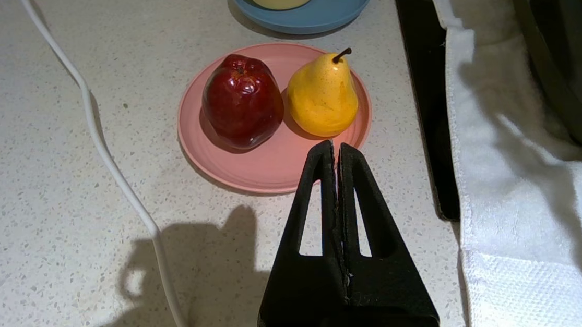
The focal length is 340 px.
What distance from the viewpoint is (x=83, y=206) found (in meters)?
0.33

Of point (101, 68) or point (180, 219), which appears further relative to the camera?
point (101, 68)

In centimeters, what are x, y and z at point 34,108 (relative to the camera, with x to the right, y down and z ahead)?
(-29.7, -6.4, 39.2)

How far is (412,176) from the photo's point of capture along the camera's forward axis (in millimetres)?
341

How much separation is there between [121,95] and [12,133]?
121mm

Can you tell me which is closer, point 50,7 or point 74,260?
point 74,260

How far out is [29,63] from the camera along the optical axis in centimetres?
43.0

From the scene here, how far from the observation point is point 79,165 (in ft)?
1.15

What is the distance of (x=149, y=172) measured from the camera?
0.35 m

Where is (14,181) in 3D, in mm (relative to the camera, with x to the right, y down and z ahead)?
(-281, 19, 343)

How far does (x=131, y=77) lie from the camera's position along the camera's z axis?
1.365 feet

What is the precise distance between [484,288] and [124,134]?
384 mm

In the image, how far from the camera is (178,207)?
0.33m

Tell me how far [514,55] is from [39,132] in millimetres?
566

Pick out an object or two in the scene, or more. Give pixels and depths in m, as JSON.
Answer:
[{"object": "pink plate", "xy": [256, 159], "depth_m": 0.346}]

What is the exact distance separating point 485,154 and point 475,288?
0.14 metres

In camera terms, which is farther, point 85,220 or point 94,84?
point 94,84

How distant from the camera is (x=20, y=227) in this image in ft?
1.04
